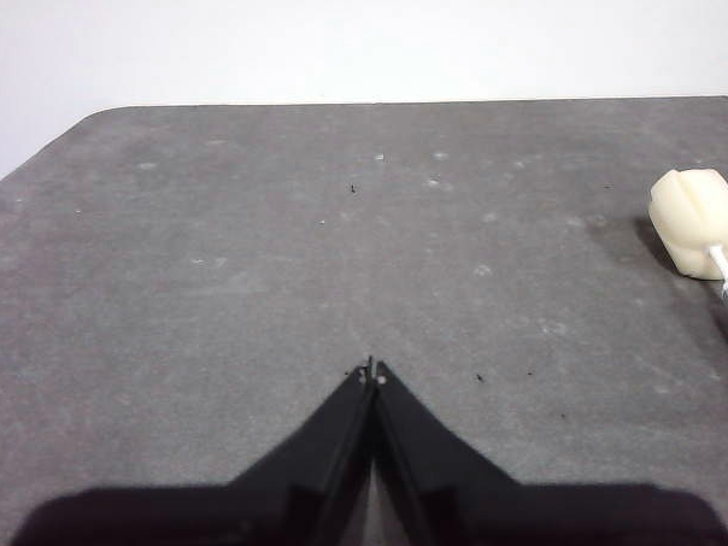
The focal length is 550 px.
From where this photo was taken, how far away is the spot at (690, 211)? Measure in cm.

36.1 cm from the camera.

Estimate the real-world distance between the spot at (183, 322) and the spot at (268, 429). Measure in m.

Around 0.107 m, point to point.

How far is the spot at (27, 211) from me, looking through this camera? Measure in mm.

475 mm.

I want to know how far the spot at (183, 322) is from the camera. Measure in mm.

That's 343 mm.

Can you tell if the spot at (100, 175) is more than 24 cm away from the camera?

Yes.

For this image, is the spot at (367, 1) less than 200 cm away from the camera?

Yes.

